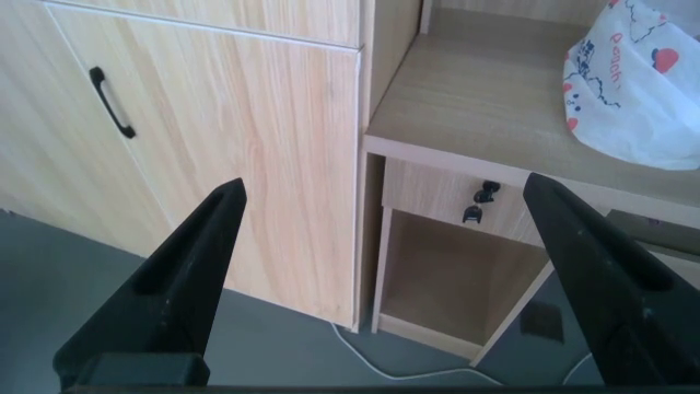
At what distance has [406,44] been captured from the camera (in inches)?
23.87

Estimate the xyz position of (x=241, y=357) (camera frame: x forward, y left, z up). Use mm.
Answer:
(1030, 322, -427)

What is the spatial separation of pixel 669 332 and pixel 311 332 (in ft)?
3.525

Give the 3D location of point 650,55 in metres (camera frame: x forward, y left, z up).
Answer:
(0.403, -0.333, 0.174)

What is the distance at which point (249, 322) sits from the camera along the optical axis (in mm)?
1093

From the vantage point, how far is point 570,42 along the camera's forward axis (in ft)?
2.150

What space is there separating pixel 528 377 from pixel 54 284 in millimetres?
1626

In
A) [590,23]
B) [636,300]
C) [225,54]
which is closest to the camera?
[636,300]

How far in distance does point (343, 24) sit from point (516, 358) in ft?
3.295

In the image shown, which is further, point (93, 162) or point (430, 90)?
point (93, 162)

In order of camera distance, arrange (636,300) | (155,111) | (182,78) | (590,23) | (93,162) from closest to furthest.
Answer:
1. (636,300)
2. (182,78)
3. (155,111)
4. (590,23)
5. (93,162)

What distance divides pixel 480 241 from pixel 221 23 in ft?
3.006

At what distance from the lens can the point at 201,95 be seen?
1.762 feet

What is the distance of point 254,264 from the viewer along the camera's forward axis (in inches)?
35.60

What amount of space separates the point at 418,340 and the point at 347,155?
691mm

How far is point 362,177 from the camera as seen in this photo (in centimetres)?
55.5

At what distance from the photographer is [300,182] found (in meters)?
0.604

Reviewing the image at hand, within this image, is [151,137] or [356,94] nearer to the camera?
[356,94]

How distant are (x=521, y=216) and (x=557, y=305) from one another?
0.768 m

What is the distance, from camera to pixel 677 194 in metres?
0.417

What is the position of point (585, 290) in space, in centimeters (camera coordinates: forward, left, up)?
(9.6, -6.2, -2.2)

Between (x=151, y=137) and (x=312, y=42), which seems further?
(x=151, y=137)

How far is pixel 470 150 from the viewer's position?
0.465 metres
